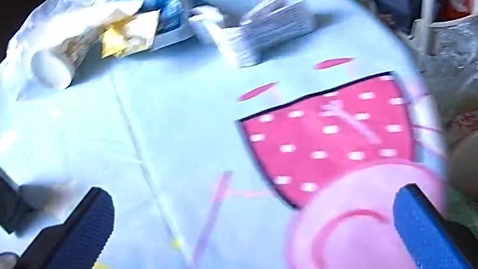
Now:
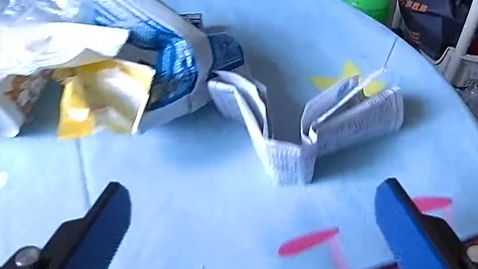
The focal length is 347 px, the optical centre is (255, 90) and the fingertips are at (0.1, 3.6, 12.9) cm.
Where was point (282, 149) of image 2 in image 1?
[230, 32]
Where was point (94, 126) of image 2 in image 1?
[125, 49]
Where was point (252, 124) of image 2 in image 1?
[215, 30]
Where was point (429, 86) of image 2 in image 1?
[337, 7]
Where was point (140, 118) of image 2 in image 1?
[152, 39]
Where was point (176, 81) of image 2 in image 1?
[172, 18]
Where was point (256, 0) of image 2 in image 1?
out of view
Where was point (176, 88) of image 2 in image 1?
[172, 21]
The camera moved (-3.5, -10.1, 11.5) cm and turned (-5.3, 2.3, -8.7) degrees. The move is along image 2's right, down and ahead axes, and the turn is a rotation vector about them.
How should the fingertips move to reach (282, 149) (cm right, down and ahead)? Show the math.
In image 1: (230, 32)
Lens distortion: small
With the camera's turn undone = (230, 32) rotated by (5.3, -2.3, 8.7) degrees = (227, -6)
Shift in y = -6 − 149 = -155 px
Pixels from centre = -6 − 90 = -96 px
Depth = (focal length × move down − pixels from centre × move ahead) / shift = (347 × (-10.1) − (-96) × 11.5) / (-155) = (-3504.7 − (-1104)) / (-155) = -2400.7 / (-155) = 15.5 cm
Right of the camera = (x − centre x) × depth / focal length = (282 − 255) × 15.5 / 347 = 1.2 cm
Down from the camera = (y − centre y) × depth / focal length = (149 − 90) × 15.5 / 347 = 2.6 cm
From the fingertips = (right, down, depth) − fingertips = (1.2, 2.6, 15.5) − (0.1, 3.6, 12.9) = (1.1, -1.0, 2.6) cm
If I closed now, would that point be between the fingertips? no
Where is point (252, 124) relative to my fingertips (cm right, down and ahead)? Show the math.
In image 1: (215, 30)
Lens distortion: small
With the camera's turn undone = (215, 30) rotated by (5.3, -2.3, 8.7) degrees = (212, -11)
Shift in y = -11 − 124 = -135 px
Pixels from centre = -11 − 90 = -101 px
Depth = (focal length × move down − pixels from centre × move ahead) / shift = (347 × (-10.1) − (-101) × 11.5) / (-135) = (-3504.7 − (-1161.5)) / (-135) = -2343.2 / (-135) = 17.4 cm
Right of the camera = (x − centre x) × depth / focal length = (252 − 255) × 17.4 / 347 = -0.2 cm
Down from the camera = (y − centre y) × depth / focal length = (124 − 90) × 17.4 / 347 = 1.7 cm
From the fingertips = (right, down, depth) − fingertips = (-0.2, 1.7, 17.4) − (0.1, 3.6, 12.9) = (-0.3, -1.9, 4.5) cm
If I closed now, would that point be between the fingertips? no
